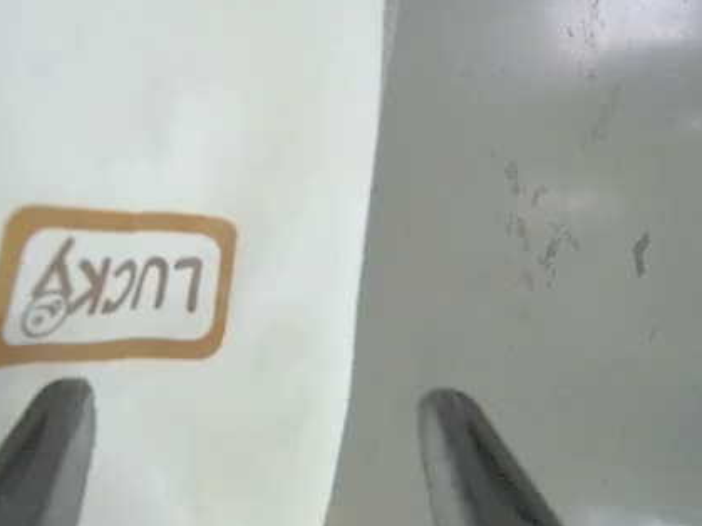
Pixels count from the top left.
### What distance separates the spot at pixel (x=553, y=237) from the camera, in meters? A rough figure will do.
About 0.97 m from the camera.

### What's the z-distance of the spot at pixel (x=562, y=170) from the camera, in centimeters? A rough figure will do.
I'd estimate 96 cm.

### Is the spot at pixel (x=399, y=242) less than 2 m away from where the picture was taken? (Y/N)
Y

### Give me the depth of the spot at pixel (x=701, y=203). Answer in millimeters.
About 1256 mm.

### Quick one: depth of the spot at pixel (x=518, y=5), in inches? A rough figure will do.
About 35 in.

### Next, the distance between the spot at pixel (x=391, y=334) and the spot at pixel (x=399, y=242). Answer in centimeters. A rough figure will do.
Approximately 8 cm.

